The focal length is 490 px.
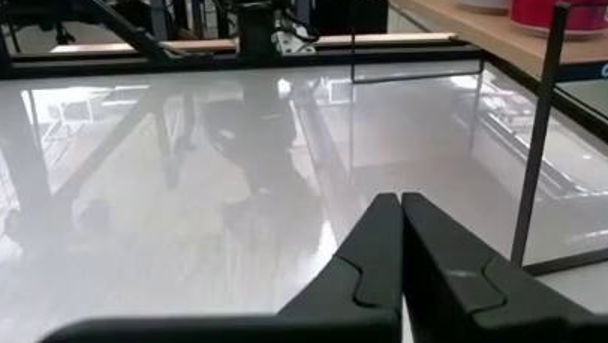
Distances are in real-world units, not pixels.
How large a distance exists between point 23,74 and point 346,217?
1.885 feet

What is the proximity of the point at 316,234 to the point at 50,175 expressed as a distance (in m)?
0.267

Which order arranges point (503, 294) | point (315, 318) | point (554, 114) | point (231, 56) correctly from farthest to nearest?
point (231, 56) → point (554, 114) → point (503, 294) → point (315, 318)

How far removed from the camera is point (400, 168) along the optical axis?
46.2 cm

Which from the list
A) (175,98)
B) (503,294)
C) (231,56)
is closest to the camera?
(503,294)

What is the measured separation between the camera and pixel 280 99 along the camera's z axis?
2.060ft

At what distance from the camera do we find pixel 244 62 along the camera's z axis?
74.0cm

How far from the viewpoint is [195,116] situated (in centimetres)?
59.1

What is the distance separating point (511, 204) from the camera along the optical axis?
0.400 metres

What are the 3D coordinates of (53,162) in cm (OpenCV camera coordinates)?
(-24.3, -1.0, 50.0)

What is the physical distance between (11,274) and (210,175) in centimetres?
16.9

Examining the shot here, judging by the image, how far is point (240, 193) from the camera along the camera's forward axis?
434 mm

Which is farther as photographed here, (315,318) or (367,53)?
(367,53)

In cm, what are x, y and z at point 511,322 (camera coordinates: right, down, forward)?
(2.2, 1.6, 5.1)

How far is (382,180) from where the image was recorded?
44.4 centimetres

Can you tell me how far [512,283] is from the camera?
0.211ft

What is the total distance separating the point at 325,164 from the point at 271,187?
0.211 ft

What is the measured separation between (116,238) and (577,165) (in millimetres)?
416

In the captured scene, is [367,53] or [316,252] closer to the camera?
[316,252]

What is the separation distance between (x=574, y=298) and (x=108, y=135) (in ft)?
1.562

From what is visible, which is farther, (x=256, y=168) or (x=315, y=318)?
(x=256, y=168)

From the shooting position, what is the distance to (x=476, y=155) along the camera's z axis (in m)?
0.477

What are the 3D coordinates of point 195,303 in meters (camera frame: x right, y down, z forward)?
(-0.068, 0.083, 0.322)
